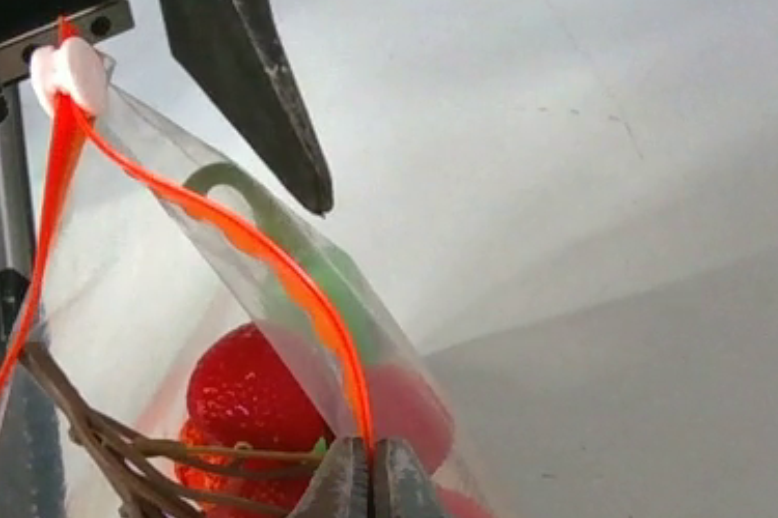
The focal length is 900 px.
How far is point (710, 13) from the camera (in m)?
0.432
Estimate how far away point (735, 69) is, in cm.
41.8
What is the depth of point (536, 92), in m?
0.441
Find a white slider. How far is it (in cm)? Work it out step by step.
Pixel: (67, 69)
Edge pixels: (30, 76), (106, 76)
Span in pixels = 106 − 30 = 76 px
True span ≈ 1.6 cm
Distance = focal length × true span ÷ span in pixels = 900 × 1.6 ÷ 76 = 18.9 cm
